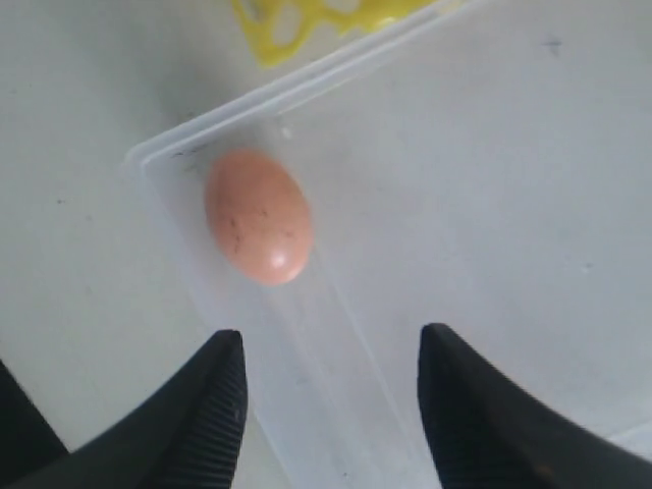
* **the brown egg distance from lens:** 18.9 centimetres
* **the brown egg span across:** 3.8 centimetres
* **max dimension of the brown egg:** 5.7 centimetres
